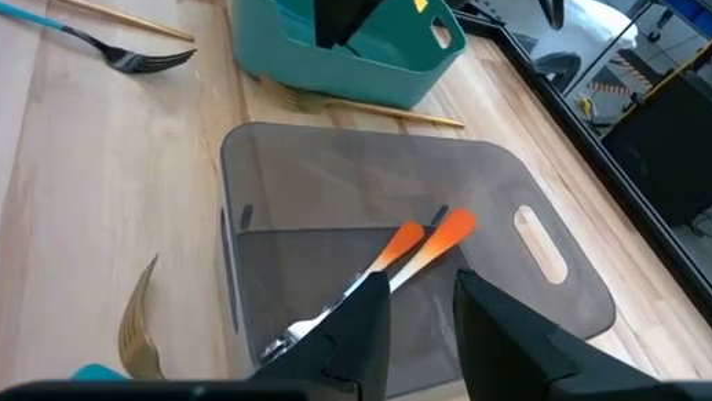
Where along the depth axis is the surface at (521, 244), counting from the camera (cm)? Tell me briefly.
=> Maybe 29.5 cm.
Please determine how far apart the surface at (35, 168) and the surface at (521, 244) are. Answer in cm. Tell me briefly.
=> 29.7 cm
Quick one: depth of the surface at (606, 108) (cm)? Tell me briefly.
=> 294.7 cm, roughly.
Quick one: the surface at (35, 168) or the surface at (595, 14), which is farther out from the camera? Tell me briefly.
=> My answer is the surface at (595, 14).
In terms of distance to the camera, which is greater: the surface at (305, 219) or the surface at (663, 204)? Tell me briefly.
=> That would be the surface at (663, 204).
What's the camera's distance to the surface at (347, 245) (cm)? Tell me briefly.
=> Approximately 30.5 cm.
